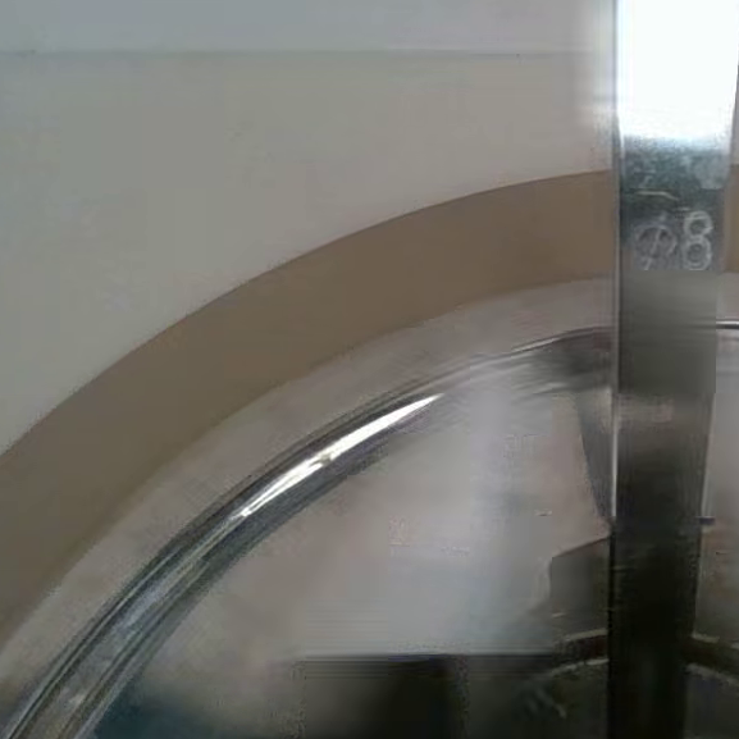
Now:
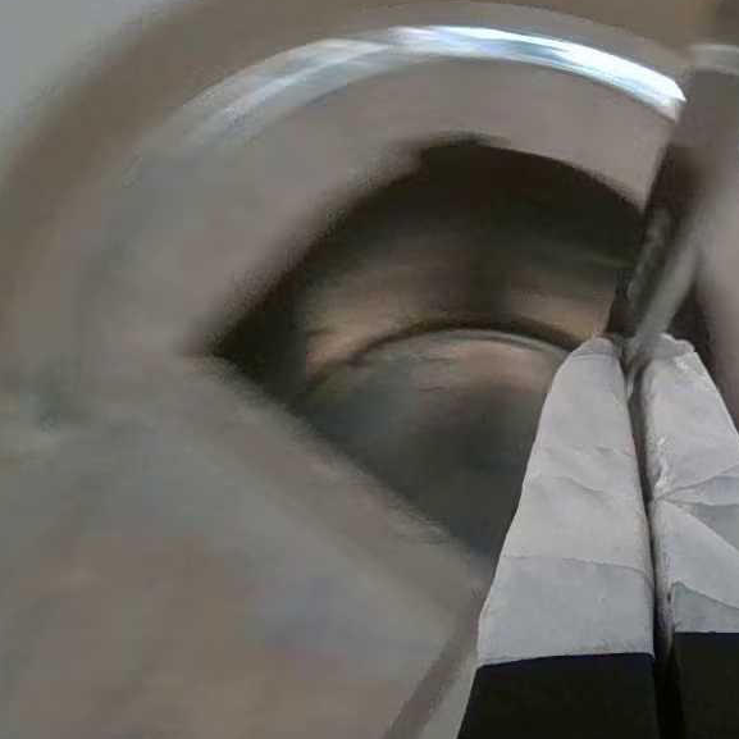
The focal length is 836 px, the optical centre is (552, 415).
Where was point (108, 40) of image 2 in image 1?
[56, 364]
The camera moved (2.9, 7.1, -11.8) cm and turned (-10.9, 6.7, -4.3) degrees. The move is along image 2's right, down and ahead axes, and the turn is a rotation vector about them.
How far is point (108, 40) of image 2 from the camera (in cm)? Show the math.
Match in image 1: (56, 364)
Lens distortion: small
Corrected for the turn = (56, 364) rotated by (10.9, -6.7, 4.3) degrees = (-96, 143)
Parallax in x = -96 - 108 = -204 px
Pixels from centre = -96 - 552 = -648 px
Depth = (focal length · move right - pixels from centre · move ahead) / parallax = (836 · 2.9 - (-648) · (-11.8)) / (-204) = (2424.4 - 7646.4) / (-204) = -5222 / (-204) = 25.6 cm
